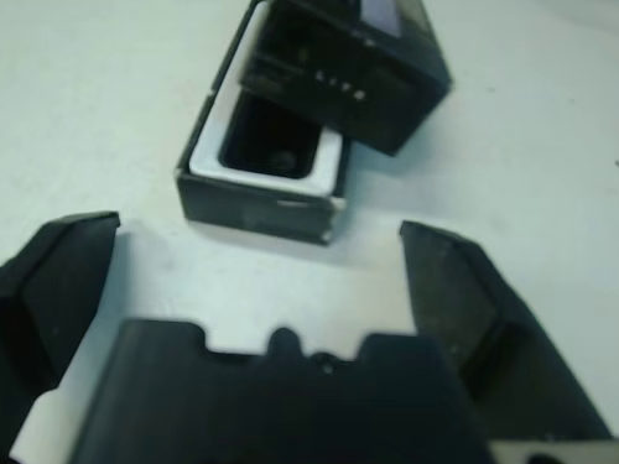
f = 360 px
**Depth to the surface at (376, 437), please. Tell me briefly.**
About 0.045 m.

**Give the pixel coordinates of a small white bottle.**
I can't answer that: there isn't a small white bottle in the photo.

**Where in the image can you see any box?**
(259, 182)

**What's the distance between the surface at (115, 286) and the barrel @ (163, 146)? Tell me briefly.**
I don't see the barrel anywhere in the frame.

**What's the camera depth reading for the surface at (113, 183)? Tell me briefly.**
0.128 m from the camera.

